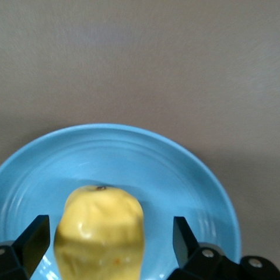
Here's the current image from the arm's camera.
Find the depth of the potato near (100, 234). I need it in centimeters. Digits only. 14
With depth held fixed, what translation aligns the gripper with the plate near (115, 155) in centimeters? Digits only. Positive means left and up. [0, 5]
